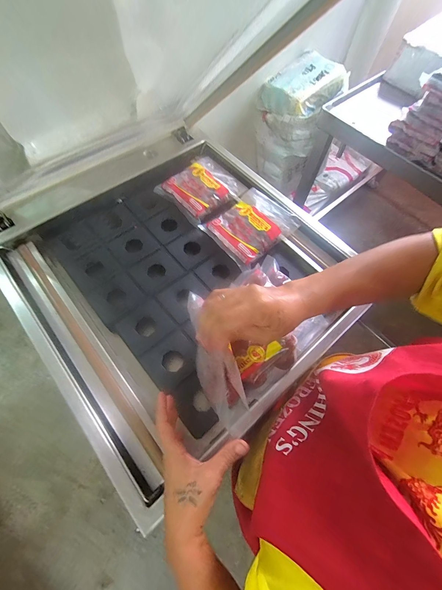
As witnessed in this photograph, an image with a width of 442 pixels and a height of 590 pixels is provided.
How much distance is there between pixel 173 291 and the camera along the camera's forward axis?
51.7 centimetres

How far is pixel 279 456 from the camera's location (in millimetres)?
248

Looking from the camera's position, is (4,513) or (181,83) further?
(4,513)

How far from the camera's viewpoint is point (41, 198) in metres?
0.551

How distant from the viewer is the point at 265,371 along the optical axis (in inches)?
15.84

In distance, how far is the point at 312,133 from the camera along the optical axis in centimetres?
112.9

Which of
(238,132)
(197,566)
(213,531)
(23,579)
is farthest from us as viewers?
(238,132)

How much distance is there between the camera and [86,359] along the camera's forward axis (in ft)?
1.422

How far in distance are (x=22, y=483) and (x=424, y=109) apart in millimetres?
1718

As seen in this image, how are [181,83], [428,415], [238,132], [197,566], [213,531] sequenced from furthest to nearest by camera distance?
[238,132] > [181,83] > [213,531] > [197,566] > [428,415]

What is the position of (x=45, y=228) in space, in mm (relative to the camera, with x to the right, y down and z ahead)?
(-368, -139, 548)

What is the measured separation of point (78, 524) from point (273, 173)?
5.893 feet

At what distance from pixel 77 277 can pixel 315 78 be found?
1.219 meters

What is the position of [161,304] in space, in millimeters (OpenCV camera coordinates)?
(-116, 19, 505)

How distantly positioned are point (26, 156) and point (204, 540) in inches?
26.81

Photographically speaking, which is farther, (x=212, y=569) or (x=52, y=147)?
(x=52, y=147)

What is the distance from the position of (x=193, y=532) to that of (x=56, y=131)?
71.9 centimetres

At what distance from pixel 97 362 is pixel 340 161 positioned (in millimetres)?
1862

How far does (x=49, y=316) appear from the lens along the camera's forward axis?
465mm

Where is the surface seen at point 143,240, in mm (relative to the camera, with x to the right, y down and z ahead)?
(-167, -117, 563)

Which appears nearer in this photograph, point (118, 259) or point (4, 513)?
point (118, 259)

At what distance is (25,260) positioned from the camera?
1.686 ft

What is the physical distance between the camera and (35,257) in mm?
517
